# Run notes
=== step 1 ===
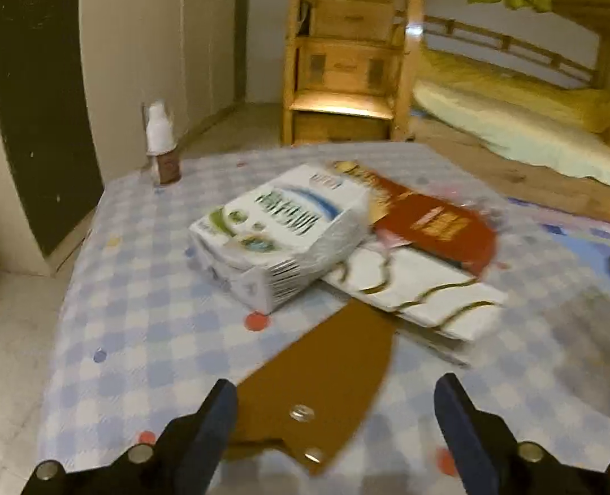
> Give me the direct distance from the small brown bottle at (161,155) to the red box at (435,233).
26.9 cm
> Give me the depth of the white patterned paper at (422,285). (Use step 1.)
20.5 cm
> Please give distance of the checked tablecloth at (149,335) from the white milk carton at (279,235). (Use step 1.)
9.8 cm
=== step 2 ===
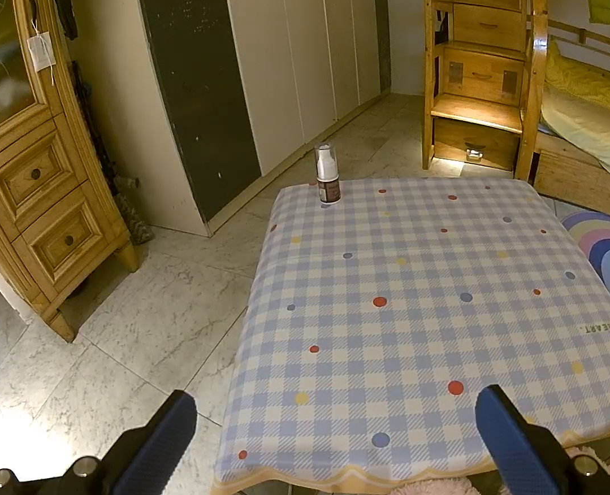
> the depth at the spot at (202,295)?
105.9 cm
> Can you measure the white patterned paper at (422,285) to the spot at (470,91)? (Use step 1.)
189.8 cm
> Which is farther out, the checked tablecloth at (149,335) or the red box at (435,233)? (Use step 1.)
The red box
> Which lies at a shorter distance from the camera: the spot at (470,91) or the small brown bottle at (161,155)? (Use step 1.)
The small brown bottle at (161,155)
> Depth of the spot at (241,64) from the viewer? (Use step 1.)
232.1 cm
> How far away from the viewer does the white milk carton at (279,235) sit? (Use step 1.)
21.0 cm
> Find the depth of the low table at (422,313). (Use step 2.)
34.5 cm
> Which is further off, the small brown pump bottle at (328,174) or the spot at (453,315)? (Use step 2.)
The small brown pump bottle at (328,174)
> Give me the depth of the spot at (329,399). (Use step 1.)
14.4 cm
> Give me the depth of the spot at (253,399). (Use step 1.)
13.9 cm
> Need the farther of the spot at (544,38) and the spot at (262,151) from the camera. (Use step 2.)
The spot at (262,151)
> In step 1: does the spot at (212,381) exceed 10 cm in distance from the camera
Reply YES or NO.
YES
